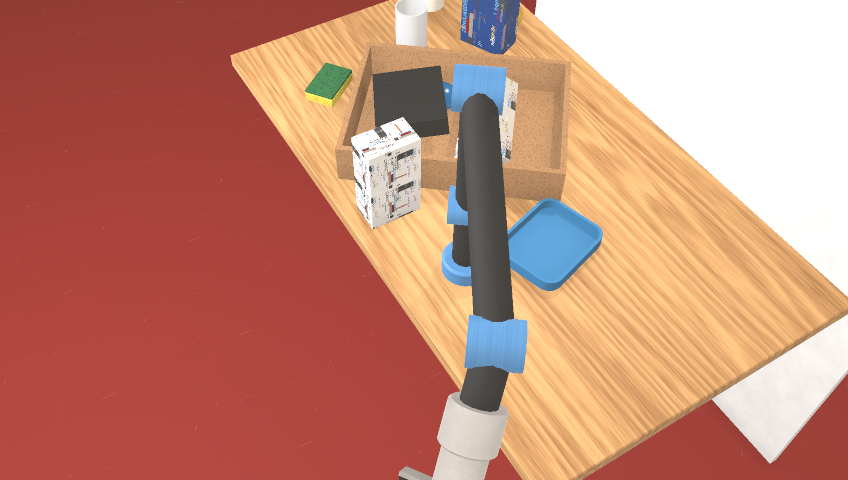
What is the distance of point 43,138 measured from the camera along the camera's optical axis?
2715 mm

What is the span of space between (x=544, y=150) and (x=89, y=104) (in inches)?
74.91

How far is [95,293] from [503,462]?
1232mm

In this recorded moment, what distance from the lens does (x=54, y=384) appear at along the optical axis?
2151 mm

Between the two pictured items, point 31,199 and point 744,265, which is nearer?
point 744,265

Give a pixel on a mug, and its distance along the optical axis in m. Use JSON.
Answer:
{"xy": [411, 22], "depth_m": 1.643}

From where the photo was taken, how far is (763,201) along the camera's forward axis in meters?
1.684

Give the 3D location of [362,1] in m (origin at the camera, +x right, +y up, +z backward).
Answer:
(-0.239, 0.927, -3.200)

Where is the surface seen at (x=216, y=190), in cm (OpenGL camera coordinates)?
(-65.0, 15.5, -258.0)

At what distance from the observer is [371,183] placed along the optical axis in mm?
1325

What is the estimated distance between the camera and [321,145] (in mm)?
1541

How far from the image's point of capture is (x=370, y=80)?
1651 millimetres

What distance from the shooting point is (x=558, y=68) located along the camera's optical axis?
5.210 ft

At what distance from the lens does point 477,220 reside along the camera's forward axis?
36.91 inches

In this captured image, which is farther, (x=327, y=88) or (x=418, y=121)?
(x=327, y=88)

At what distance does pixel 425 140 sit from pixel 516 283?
0.359m

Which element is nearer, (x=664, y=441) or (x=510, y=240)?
(x=510, y=240)

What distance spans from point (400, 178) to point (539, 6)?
955 millimetres
